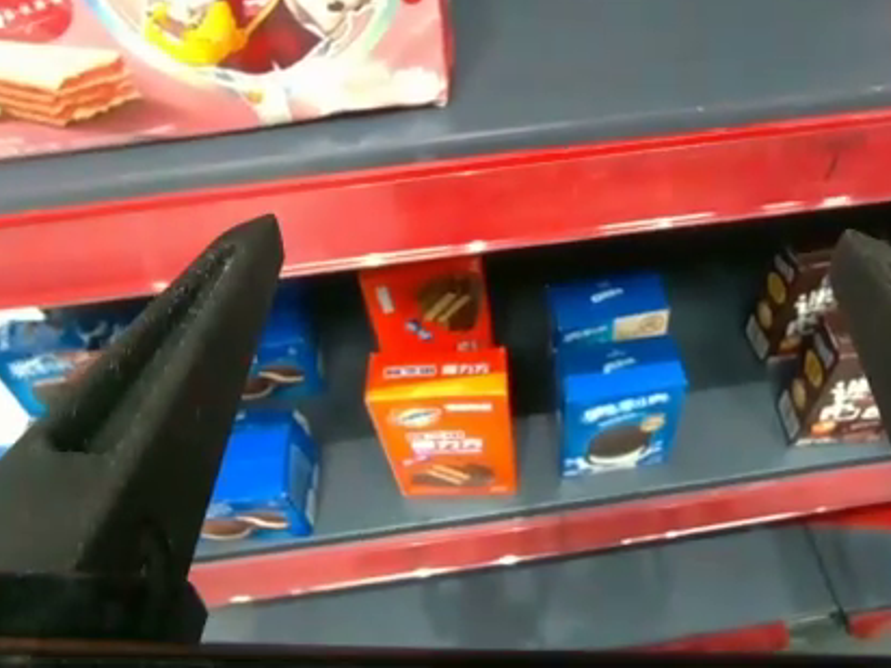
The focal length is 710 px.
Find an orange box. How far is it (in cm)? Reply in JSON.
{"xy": [435, 394], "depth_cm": 48.1}
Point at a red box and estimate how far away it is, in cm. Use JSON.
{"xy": [59, 20], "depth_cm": 23.9}
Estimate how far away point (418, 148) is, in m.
0.280
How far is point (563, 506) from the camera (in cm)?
59.8
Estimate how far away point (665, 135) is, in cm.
29.1
